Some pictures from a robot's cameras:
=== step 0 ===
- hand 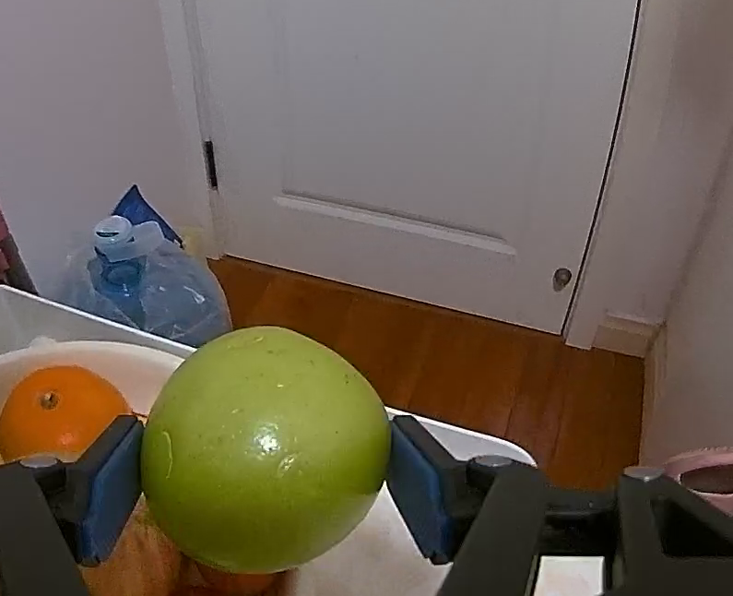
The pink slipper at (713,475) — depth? Around 61.1 cm
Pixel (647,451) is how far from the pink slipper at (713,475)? Around 57.0 cm
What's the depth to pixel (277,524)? Around 11.6 cm
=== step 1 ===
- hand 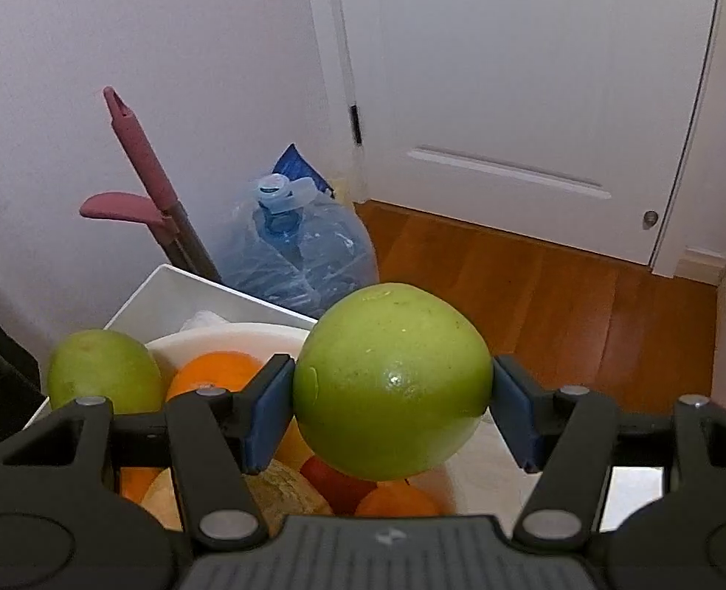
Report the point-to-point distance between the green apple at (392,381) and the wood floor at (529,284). Around 122.5 cm
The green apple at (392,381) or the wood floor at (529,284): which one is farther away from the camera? The wood floor
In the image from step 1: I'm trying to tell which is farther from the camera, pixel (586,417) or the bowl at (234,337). The bowl at (234,337)
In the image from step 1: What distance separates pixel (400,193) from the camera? Around 143.4 cm
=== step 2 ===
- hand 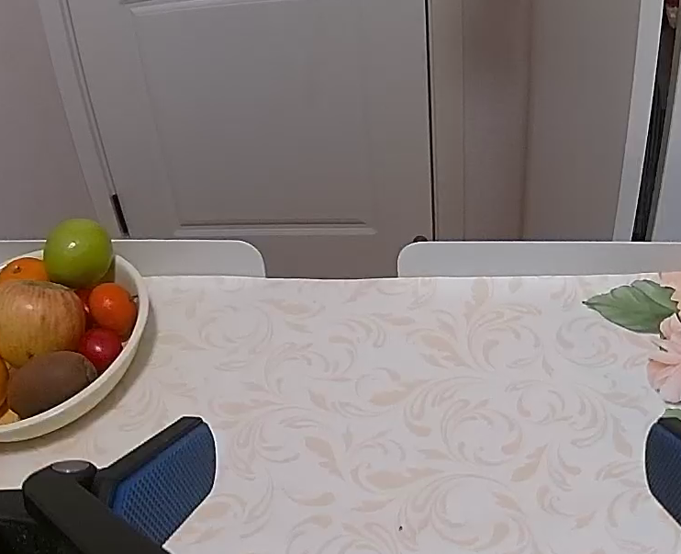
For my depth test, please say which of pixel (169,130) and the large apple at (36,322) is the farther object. Pixel (169,130)
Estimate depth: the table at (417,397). Around 43.4 cm
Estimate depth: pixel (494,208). Around 149.3 cm
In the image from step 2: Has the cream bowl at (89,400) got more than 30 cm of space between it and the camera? Yes
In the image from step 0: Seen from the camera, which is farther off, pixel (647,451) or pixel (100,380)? Pixel (647,451)
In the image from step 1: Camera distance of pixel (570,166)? Around 112.4 cm
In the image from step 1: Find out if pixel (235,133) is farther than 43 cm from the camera Yes
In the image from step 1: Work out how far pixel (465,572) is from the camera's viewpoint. Around 5.2 cm
